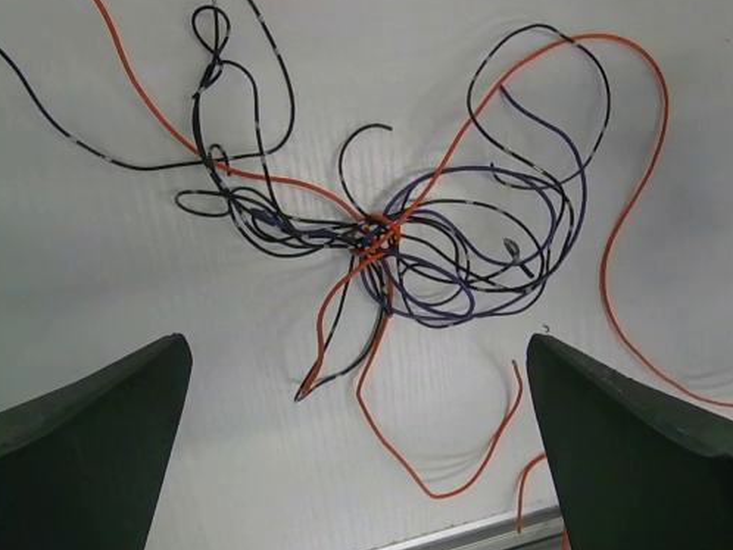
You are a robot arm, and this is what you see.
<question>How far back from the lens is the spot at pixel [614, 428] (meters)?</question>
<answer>0.100 m.</answer>
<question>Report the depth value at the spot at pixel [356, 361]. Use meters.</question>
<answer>0.262 m.</answer>
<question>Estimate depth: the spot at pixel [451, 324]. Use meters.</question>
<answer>0.271 m.</answer>
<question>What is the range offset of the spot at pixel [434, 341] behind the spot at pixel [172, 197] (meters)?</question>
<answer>0.040 m.</answer>
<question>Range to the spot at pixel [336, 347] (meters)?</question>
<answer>0.258 m.</answer>
